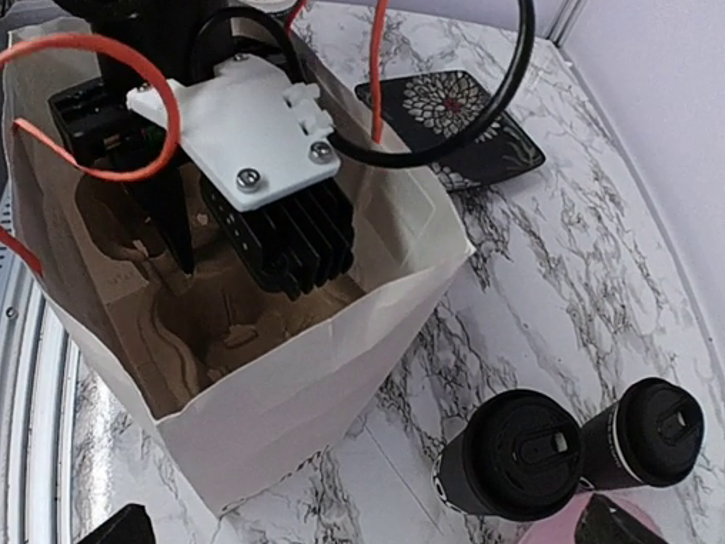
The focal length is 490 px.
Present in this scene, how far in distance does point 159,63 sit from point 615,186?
654mm

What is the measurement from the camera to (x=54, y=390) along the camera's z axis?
35.0 cm

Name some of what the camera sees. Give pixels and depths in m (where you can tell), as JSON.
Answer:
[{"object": "marble table", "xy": [588, 263], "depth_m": 0.545}, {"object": "paper bag", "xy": [291, 394]}]

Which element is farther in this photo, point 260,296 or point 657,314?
point 657,314

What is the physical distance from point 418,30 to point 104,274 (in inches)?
27.34

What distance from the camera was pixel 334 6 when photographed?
73.3cm

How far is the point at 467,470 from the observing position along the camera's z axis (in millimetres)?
283

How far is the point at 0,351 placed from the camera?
35.2 centimetres

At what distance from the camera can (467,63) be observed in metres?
0.71

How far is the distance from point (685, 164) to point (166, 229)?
699mm

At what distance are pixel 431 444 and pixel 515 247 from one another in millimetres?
246

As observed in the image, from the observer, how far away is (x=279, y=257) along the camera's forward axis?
0.14 m

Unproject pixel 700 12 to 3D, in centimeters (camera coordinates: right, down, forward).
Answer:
(49.1, -38.4, 53.4)

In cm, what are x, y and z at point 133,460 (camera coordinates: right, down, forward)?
(-17.9, 14.5, 33.6)

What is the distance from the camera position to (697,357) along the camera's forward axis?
512mm

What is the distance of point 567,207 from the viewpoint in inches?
23.09

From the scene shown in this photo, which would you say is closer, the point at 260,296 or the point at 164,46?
the point at 164,46

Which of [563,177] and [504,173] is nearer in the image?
[504,173]
